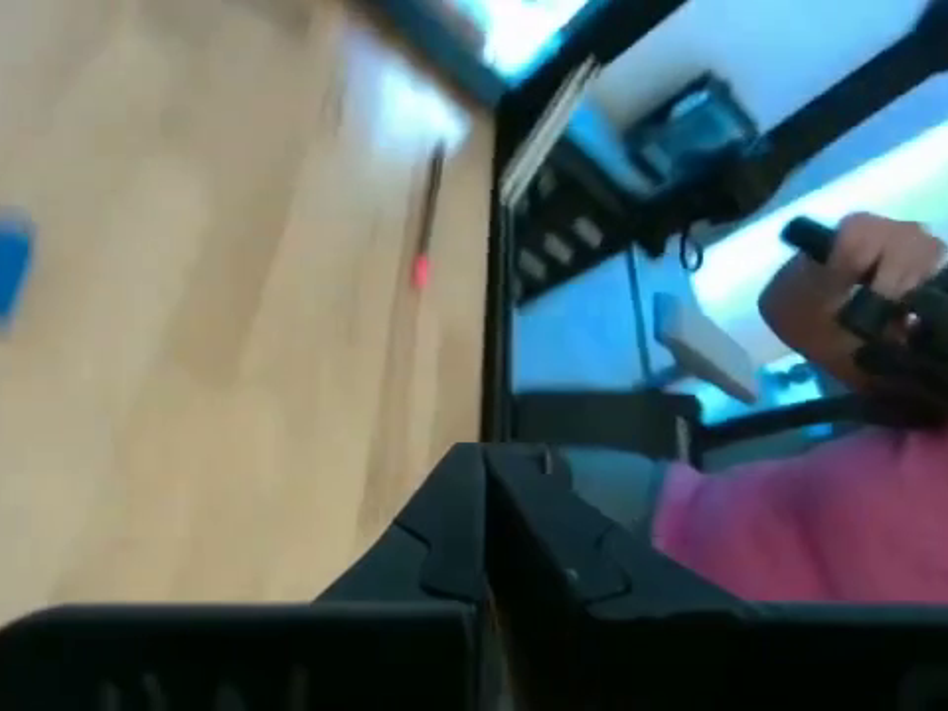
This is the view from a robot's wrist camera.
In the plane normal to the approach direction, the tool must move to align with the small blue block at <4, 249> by 20.8 centimeters left and 0.2 centimeters up.
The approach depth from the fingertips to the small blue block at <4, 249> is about 20.6 centimeters.
